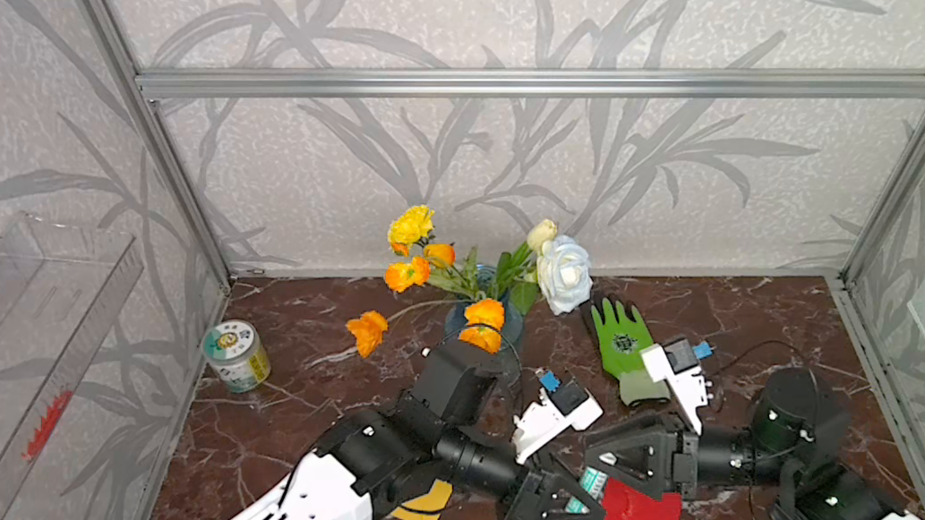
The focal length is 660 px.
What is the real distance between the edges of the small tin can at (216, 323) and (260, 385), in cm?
11.9
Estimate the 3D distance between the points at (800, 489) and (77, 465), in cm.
87.7
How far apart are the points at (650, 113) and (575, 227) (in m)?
0.251
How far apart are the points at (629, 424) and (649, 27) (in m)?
0.589
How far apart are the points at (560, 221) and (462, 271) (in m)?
0.362
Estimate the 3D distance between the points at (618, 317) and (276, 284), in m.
0.634
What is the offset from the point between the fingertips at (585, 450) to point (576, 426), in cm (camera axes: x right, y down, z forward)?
-1.3, -2.9, -3.7
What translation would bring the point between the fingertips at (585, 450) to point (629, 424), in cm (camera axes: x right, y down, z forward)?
4.8, -2.3, 1.9
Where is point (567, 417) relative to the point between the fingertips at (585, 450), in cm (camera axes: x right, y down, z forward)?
-2.1, -3.8, -4.3
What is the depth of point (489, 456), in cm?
60.5
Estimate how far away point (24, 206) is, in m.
0.775
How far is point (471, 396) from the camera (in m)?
0.577
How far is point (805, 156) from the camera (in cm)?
108.7
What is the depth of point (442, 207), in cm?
116.4
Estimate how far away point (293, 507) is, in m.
0.485
